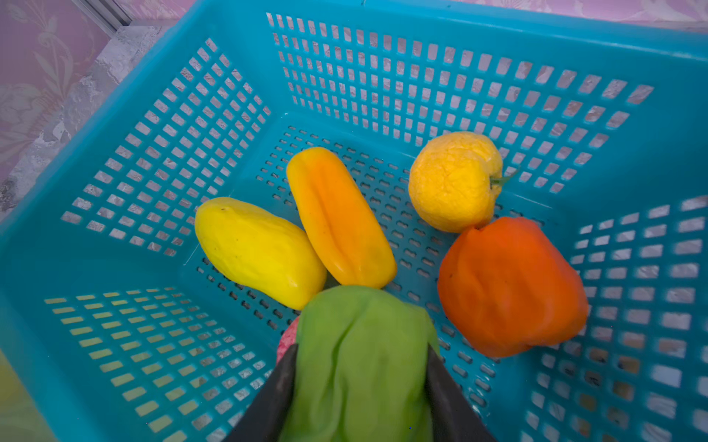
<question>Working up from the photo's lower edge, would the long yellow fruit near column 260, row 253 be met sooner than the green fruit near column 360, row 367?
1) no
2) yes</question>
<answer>1)</answer>
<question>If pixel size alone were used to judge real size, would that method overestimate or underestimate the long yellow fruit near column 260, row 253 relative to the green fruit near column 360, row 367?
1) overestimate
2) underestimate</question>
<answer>2)</answer>
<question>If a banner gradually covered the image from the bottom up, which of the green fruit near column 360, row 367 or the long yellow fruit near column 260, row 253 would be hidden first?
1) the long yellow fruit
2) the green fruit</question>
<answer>2)</answer>
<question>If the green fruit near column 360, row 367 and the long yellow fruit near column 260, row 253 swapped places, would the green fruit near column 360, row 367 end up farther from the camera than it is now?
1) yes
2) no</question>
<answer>1)</answer>
